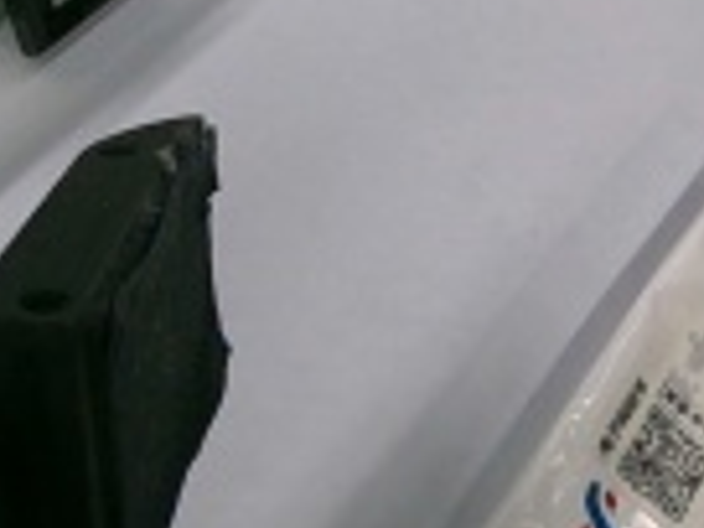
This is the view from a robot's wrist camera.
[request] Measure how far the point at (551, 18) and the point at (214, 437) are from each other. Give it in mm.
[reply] Roughly 91 millimetres.
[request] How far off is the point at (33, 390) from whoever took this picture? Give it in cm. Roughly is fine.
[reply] Roughly 7 centimetres.
